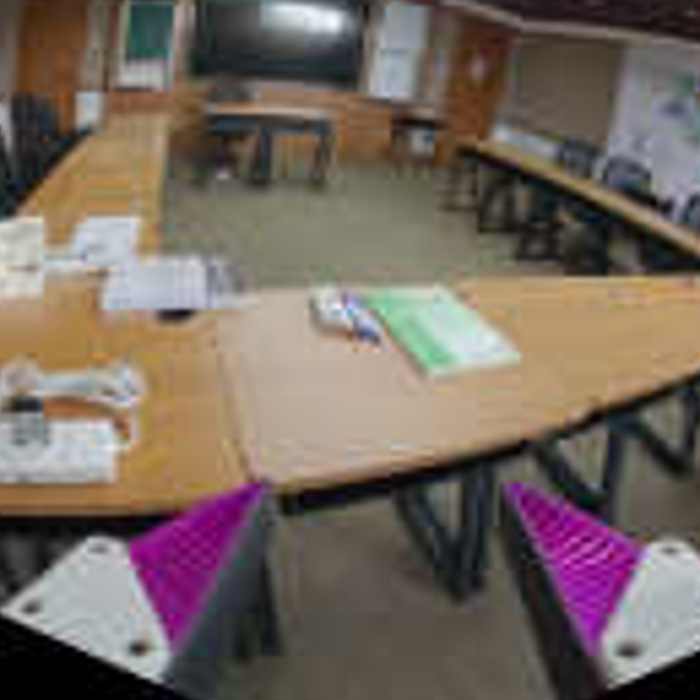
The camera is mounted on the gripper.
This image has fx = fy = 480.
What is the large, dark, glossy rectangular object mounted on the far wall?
It is a display screen.

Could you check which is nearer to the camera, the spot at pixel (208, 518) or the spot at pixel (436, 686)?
The spot at pixel (208, 518)

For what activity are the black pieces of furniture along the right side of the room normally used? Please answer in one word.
Sitting

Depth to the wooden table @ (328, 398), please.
2.3 ft

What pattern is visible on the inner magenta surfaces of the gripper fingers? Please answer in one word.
Ridges

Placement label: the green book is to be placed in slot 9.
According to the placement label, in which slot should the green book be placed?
Slot 9

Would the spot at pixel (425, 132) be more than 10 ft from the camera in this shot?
Yes

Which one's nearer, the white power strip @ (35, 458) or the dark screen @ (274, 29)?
The white power strip

